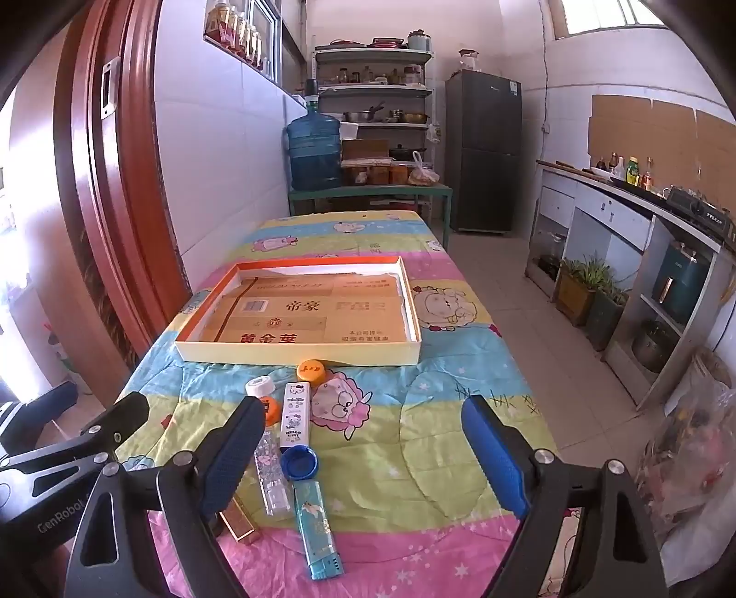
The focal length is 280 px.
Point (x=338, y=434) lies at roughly 24.0 cm from the camera.
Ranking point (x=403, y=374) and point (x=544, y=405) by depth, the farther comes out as point (x=544, y=405).
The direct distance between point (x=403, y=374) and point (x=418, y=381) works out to 1.8 cm.
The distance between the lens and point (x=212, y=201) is 53.6 cm.
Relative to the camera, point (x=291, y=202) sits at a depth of 128.9 cm.
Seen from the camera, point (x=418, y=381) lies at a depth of 29.1 cm.
